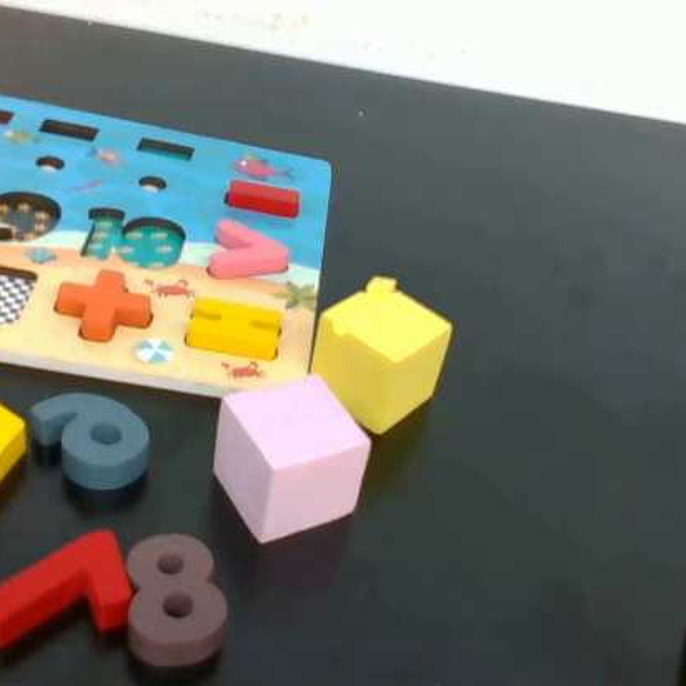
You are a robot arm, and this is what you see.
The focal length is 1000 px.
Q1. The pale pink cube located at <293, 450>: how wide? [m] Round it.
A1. Around 0.04 meters across.

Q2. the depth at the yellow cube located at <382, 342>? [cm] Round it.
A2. The camera is 31 centimeters from the yellow cube located at <382, 342>.

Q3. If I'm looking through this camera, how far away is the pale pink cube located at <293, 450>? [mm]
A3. Its depth is about 268 millimeters.

